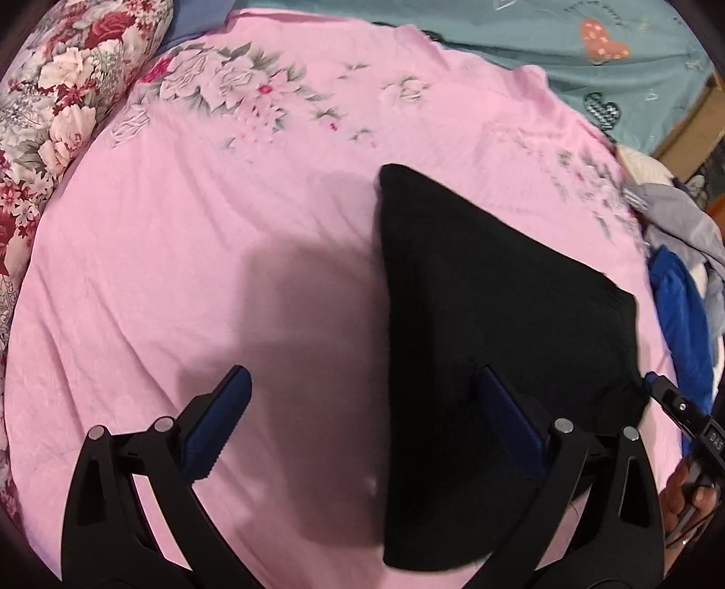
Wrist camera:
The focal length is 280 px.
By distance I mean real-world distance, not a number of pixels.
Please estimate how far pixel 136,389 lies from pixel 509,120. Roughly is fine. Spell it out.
nineteen inches

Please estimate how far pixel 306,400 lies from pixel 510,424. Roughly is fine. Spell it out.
four inches

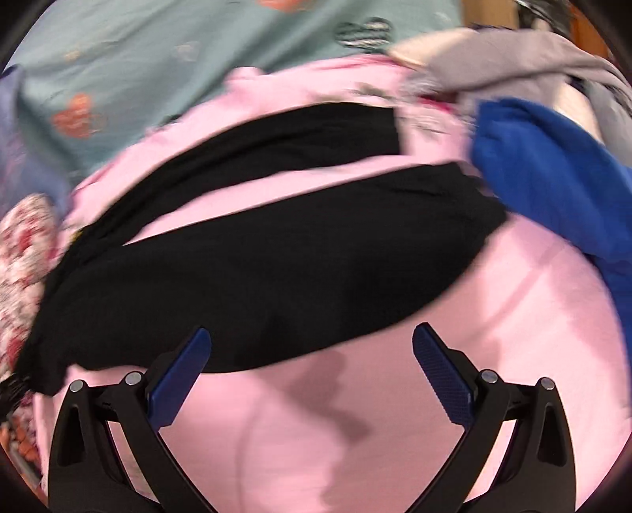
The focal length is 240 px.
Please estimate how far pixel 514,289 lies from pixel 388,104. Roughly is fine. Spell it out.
thirteen inches

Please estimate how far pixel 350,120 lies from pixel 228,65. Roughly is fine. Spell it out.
thirteen inches

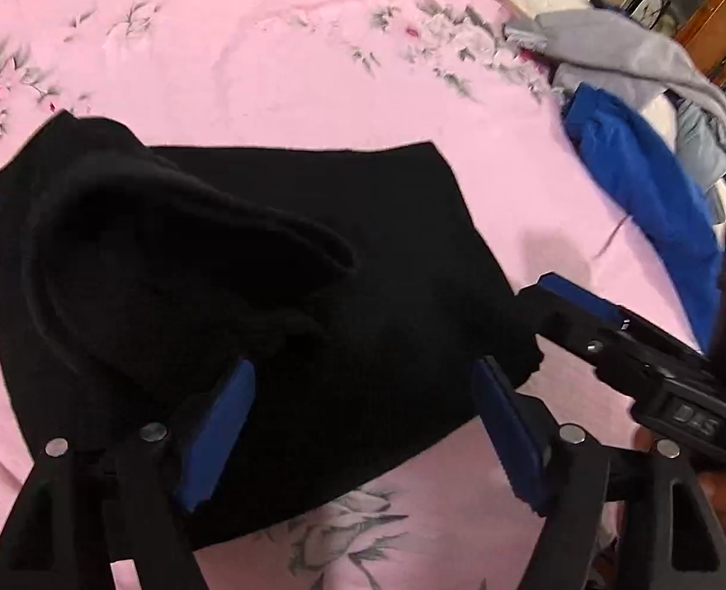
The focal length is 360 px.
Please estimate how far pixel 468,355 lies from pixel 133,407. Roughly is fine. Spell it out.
eight inches

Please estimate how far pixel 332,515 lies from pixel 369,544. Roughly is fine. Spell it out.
one inch

